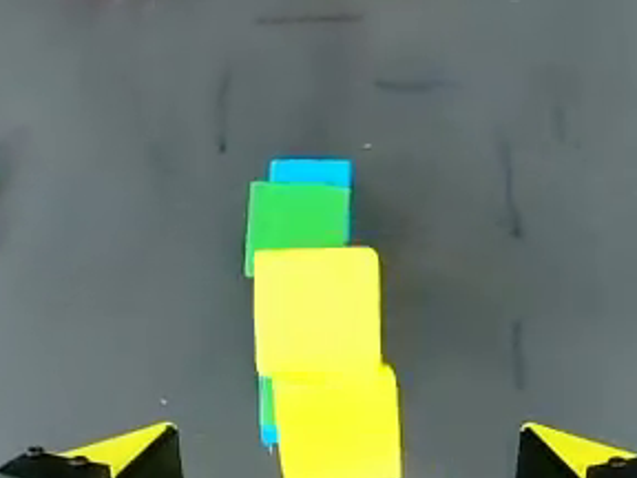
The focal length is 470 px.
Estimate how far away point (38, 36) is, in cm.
18.6
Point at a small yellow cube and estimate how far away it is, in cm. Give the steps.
Pixel: (315, 295)
Edges: (317, 248), (317, 375)
Apparent size = 375 − 248 = 127 px
Actual size ≈ 3.0 cm
Distance = focal length × actual size ÷ apparent size = 470 × 3.0 ÷ 127 = 11.1 cm
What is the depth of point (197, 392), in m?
0.191
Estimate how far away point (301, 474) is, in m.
0.108
